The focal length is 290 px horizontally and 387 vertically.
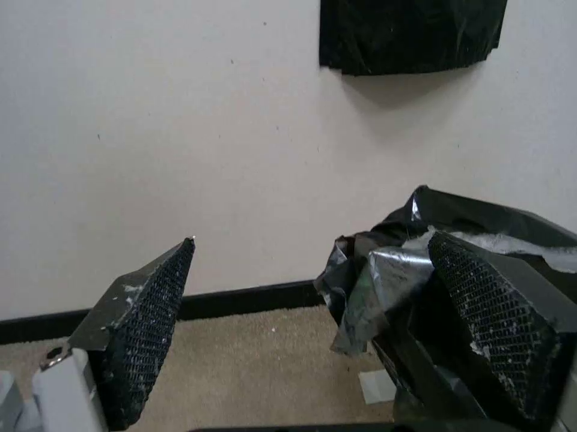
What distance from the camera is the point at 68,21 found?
46.8 centimetres

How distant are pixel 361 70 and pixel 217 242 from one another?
38.2 centimetres

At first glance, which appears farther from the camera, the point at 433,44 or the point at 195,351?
the point at 195,351

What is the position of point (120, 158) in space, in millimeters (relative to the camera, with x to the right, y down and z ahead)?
(-317, -86, 554)

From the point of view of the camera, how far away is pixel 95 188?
0.57 meters

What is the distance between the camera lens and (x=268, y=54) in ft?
1.65

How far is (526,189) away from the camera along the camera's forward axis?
0.62 m

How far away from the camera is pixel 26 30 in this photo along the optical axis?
0.47m

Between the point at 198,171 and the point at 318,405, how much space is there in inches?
15.78

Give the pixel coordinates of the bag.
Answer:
(384, 270)

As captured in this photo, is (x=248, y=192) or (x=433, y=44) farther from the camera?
(x=248, y=192)

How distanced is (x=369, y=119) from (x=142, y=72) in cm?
41.1

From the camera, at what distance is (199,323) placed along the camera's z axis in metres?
0.69

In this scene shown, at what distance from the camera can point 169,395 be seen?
0.57m

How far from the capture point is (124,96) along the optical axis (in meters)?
0.51

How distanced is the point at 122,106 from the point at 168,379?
0.41 meters

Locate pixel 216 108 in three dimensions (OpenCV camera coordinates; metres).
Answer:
(-0.129, -0.150, 0.531)

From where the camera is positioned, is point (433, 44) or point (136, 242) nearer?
point (433, 44)
